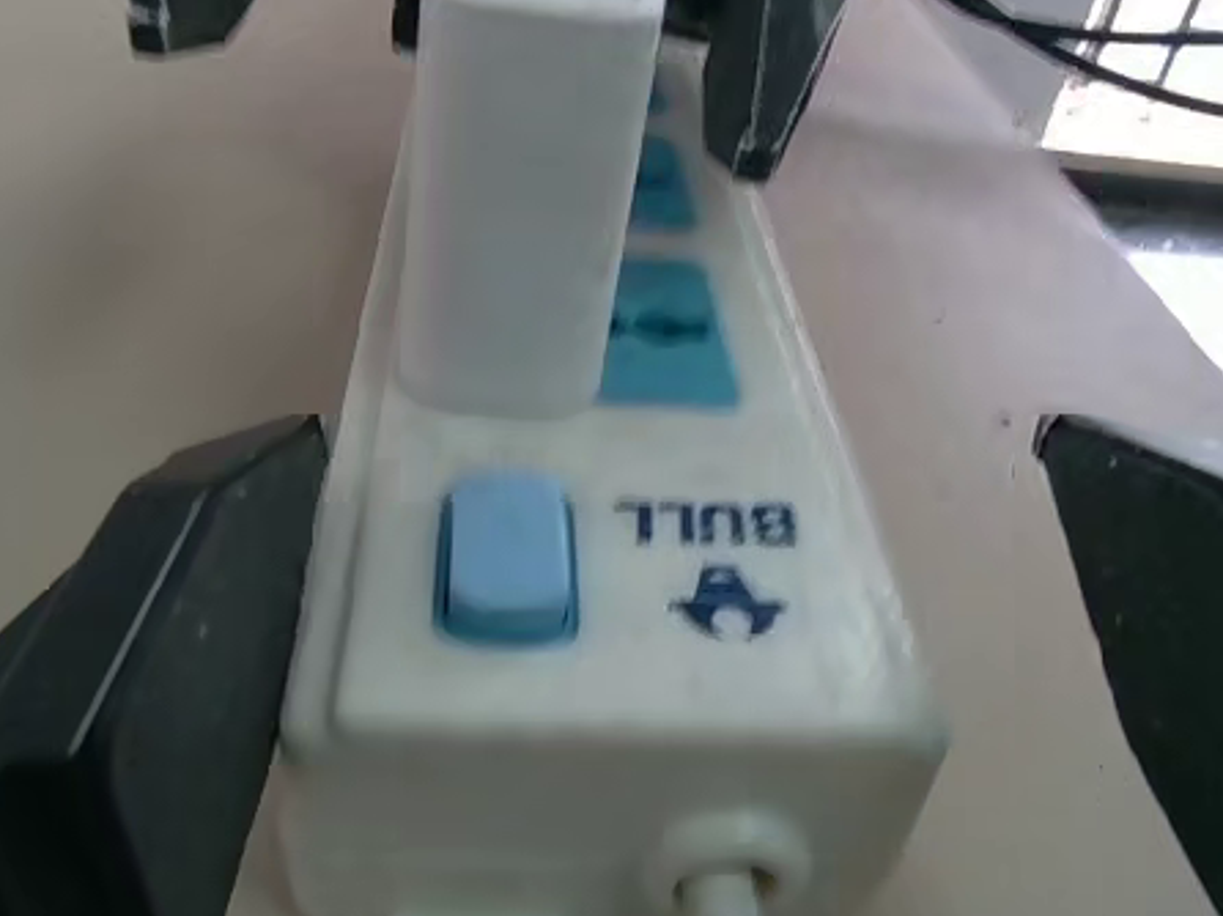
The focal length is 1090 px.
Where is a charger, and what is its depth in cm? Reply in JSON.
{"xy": [525, 154], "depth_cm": 9.8}
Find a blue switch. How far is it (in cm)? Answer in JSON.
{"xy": [508, 560], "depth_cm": 9.3}
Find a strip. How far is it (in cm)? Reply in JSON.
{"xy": [755, 538], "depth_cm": 10.5}
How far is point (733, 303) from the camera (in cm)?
13.8
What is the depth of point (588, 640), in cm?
9.3
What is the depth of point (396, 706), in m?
0.084
